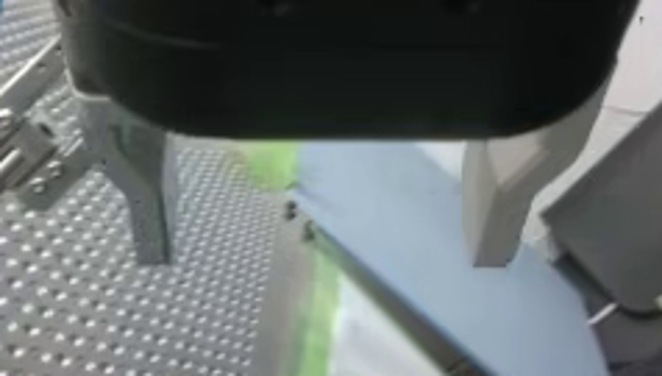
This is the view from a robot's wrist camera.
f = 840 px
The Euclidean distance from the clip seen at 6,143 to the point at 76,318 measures 19.7 centimetres.
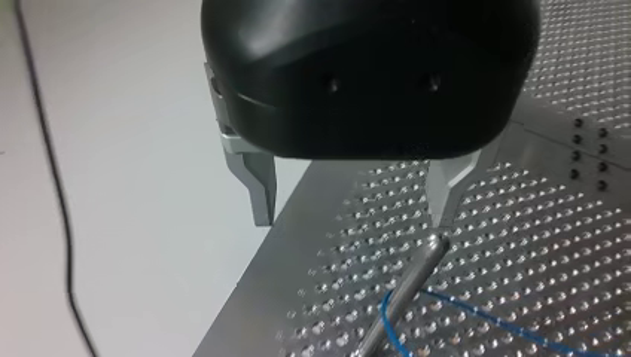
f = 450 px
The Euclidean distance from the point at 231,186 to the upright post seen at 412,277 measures 22.9 centimetres.
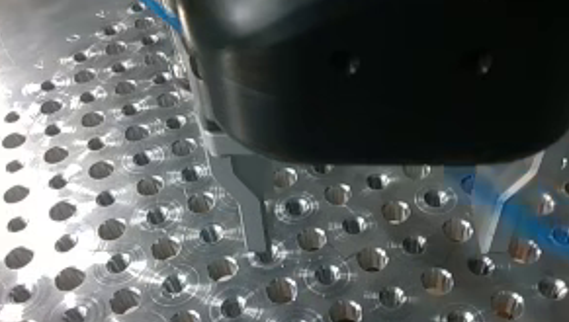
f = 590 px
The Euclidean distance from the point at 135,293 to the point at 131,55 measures 12.0 centimetres.
